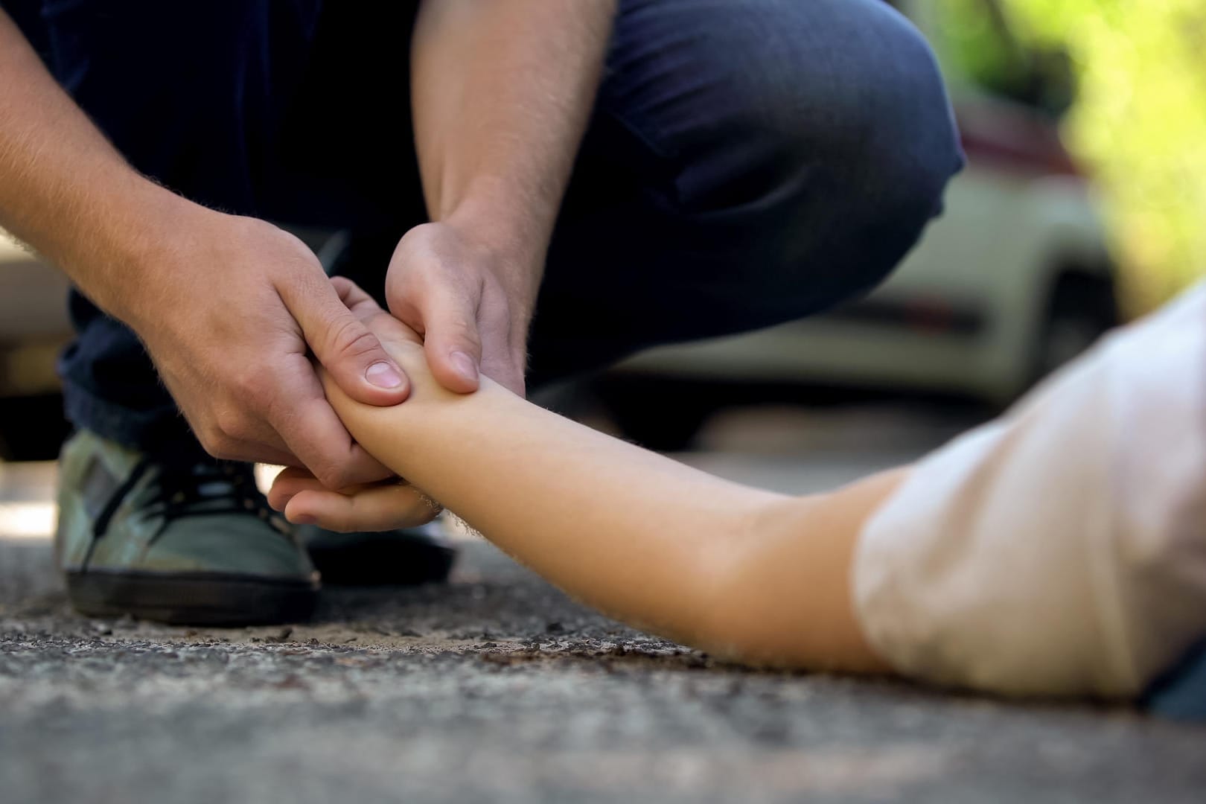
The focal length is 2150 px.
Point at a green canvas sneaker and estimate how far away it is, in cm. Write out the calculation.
Pixel: (175, 541)
Edges: (59, 498), (317, 592)
Apparent size = √((317 - 59)² + (592 - 498)²) = 275 px
Real size ≈ 13.8 cm
Distance = focal length × real size / apparent size = 2150 × 13.8 / 275 = 107.9 cm
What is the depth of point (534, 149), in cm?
106.4
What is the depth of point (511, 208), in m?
1.039
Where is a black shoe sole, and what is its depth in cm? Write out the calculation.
Pixel: (190, 597)
Edges: (68, 592), (316, 601)
Apparent size = √((316 - 68)² + (601 - 592)²) = 248 px
Real size ≈ 12.2 cm
Distance = focal length × real size / apparent size = 2150 × 12.2 / 248 = 105.8 cm
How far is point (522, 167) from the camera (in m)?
1.056
